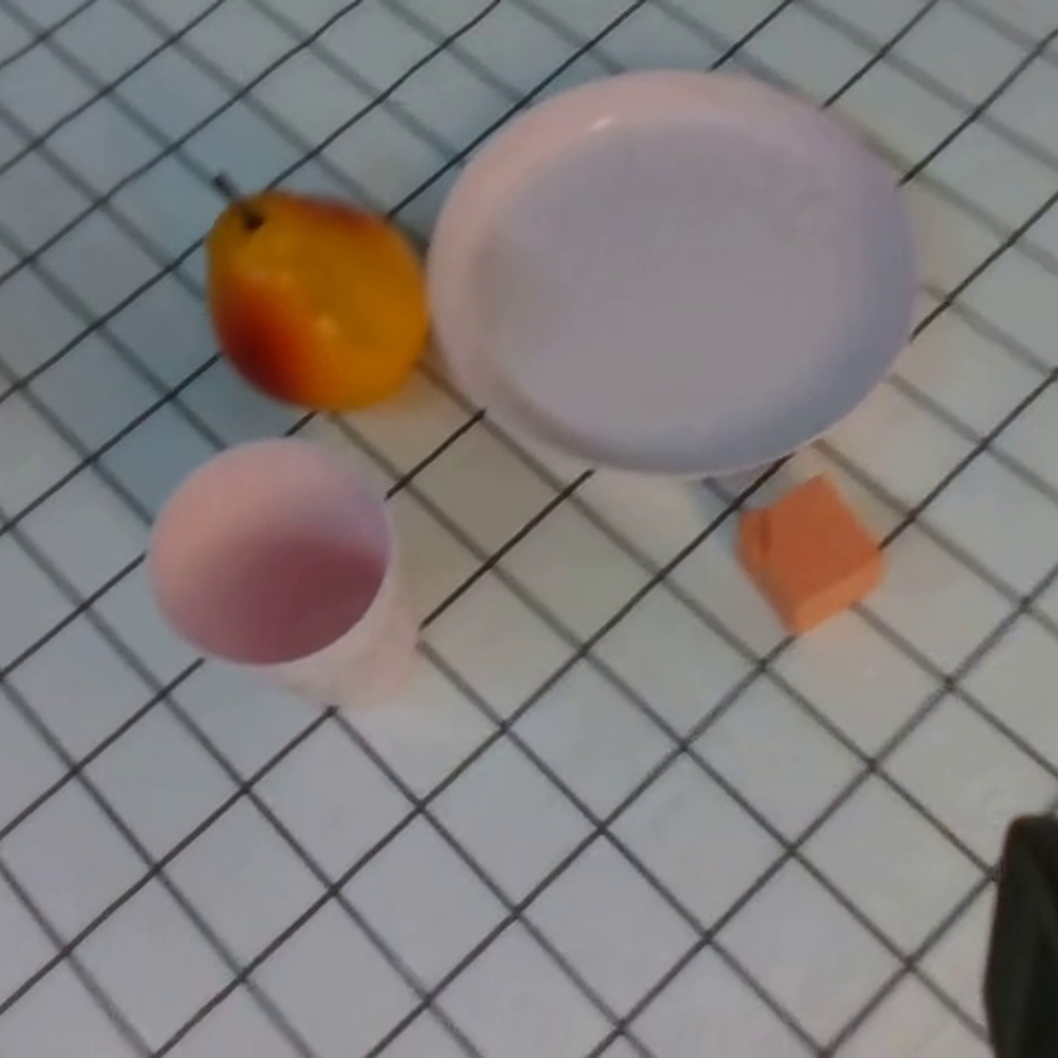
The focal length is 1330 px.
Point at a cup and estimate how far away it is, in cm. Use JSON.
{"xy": [281, 563], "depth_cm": 44.3}
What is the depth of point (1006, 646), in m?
0.448
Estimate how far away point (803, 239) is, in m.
0.503
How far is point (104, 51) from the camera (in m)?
0.570
